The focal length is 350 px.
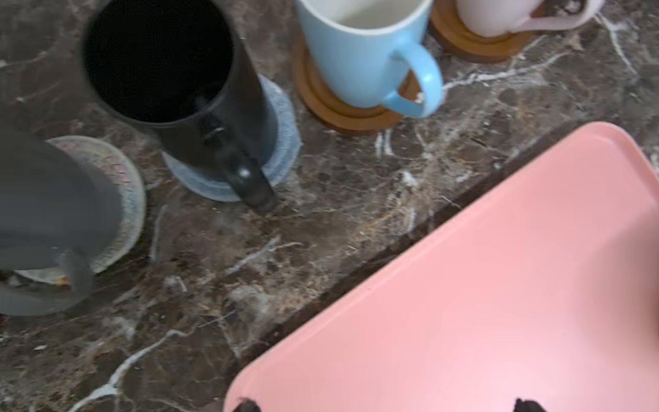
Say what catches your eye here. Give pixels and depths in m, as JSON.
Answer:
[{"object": "cream woven coaster", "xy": [125, 194], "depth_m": 0.296}, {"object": "grey-blue woven coaster", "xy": [287, 141], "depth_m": 0.292}]

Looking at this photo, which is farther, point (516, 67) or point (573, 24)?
point (516, 67)

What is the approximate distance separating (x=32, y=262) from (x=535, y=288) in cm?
34.6

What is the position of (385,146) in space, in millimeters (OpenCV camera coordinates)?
(49, -46, 290)

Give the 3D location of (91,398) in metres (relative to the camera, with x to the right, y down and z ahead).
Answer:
(-0.166, 0.130, 0.273)

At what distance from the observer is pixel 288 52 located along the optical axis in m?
0.315

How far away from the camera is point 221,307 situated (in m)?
0.277

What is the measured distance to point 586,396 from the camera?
0.760ft

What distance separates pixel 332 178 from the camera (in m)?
0.289

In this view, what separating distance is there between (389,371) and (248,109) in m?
0.196

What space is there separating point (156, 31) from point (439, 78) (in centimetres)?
17.6

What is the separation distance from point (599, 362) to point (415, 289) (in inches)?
6.12

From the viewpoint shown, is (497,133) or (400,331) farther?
(497,133)

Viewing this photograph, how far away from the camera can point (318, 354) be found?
0.260 m

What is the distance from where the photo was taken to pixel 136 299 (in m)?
0.285

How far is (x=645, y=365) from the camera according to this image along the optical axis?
23.0 cm

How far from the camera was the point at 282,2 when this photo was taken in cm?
32.6
